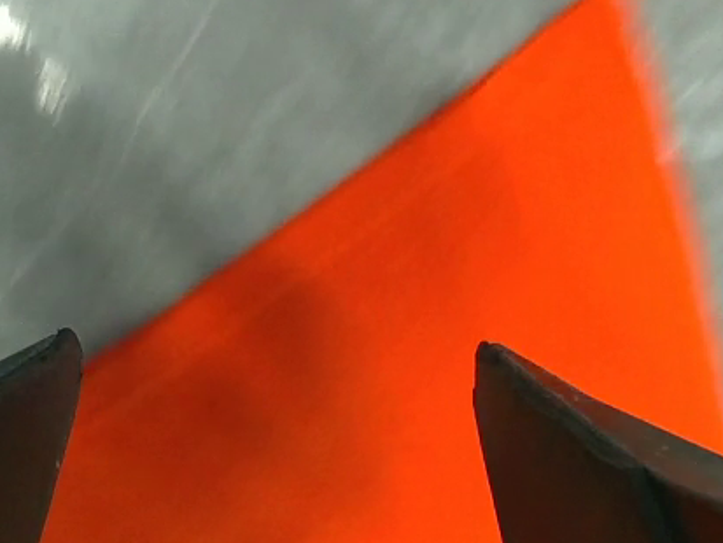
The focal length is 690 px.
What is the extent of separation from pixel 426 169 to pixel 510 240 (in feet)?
0.168

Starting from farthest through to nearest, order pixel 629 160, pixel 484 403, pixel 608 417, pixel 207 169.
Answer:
pixel 629 160, pixel 207 169, pixel 484 403, pixel 608 417

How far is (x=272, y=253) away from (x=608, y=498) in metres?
0.166

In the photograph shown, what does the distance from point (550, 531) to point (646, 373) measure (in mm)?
268

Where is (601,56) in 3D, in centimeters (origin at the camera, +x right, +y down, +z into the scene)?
(9.7, -8.8, 28.8)

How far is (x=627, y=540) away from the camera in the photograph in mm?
82

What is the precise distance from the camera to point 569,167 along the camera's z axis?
291 mm

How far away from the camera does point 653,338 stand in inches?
13.60

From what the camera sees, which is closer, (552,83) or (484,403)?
(484,403)

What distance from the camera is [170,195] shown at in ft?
0.708

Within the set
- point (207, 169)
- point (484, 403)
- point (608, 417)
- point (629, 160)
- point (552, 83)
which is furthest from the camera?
point (629, 160)

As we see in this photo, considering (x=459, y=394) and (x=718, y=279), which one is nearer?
(x=459, y=394)

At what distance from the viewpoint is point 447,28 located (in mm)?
250

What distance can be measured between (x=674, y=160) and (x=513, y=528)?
0.251m

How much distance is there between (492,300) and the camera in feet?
0.945

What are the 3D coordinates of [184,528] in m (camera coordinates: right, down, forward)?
(-0.065, 0.094, 0.246)

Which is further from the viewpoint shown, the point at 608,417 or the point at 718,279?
the point at 718,279

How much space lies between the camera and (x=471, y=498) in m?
0.312

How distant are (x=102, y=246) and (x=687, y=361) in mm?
297

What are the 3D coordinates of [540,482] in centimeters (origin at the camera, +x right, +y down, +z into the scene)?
(2.8, 3.4, 11.1)

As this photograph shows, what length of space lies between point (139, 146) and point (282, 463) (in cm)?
13.0

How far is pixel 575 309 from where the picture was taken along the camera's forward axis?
313 millimetres

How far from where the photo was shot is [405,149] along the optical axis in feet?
0.831
